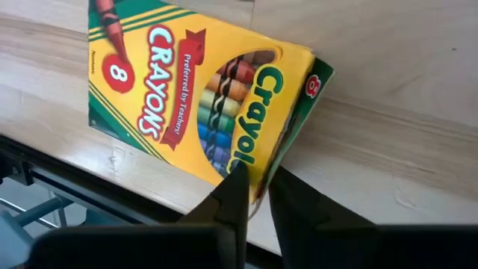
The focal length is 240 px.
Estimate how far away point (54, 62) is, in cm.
12.8
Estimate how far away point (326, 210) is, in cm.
6.6
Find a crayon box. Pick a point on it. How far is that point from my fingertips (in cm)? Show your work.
Where the fingertips would meet: pixel (261, 175), depth ≈ 10.9 cm
Crayon box: pixel (206, 89), depth ≈ 9.1 cm
Ahead = object depth − fingertip depth = 9.1 − 10.9 = -1.8 cm
Right of the fingertips ≈ -2.2 cm
Down from the fingertips ≈ -3.5 cm
Straight-line distance = √(ahead² + right² + down²) = √((-1.8)² + (-2.2)² + (-3.5)²) = 4.5 cm
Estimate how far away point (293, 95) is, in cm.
8.1
